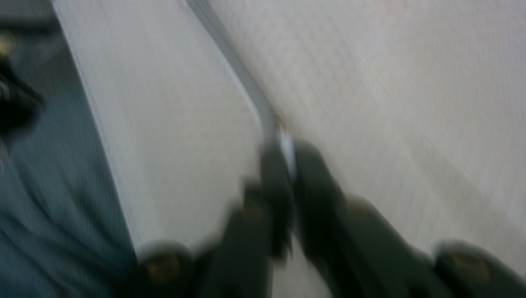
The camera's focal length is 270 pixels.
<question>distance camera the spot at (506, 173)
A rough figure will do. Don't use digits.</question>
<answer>one hundred twenty-eight millimetres</answer>
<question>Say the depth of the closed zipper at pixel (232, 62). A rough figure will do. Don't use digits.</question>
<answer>one hundred fifty-six millimetres</answer>
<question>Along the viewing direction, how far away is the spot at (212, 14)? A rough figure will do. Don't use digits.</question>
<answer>one hundred sixty-nine millimetres</answer>
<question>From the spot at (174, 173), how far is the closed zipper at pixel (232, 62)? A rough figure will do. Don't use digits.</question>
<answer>seventy-one millimetres</answer>
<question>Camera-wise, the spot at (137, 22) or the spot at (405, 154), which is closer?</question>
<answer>the spot at (405, 154)</answer>
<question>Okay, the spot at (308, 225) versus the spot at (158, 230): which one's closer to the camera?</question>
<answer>the spot at (308, 225)</answer>
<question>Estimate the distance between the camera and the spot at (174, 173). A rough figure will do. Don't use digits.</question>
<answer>one hundred forty-four millimetres</answer>
